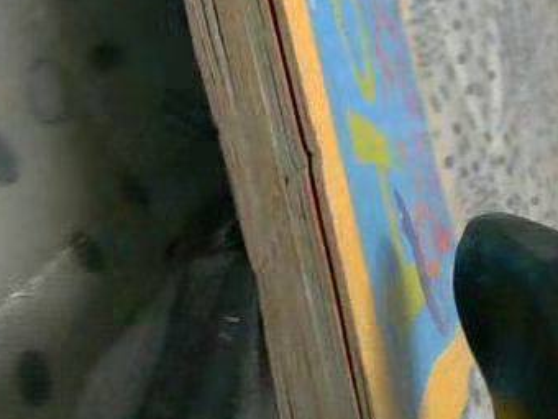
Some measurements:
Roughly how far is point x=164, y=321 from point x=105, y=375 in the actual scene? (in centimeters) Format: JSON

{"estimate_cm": 0.8}

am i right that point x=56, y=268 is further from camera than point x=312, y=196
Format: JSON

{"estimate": true}

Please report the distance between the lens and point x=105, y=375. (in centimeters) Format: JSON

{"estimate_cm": 7.3}

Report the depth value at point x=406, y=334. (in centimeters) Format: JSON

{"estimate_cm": 11.2}

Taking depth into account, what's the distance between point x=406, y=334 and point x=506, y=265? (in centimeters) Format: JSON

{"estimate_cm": 3.6}

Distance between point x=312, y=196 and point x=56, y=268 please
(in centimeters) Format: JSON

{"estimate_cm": 4.6}

